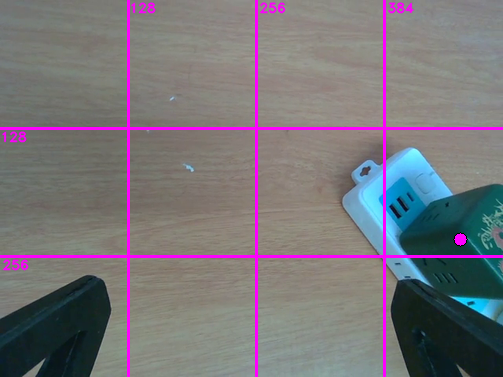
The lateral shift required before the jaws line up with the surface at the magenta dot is 12.4 centimeters right.
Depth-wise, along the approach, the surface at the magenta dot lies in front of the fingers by 8.0 centimeters.
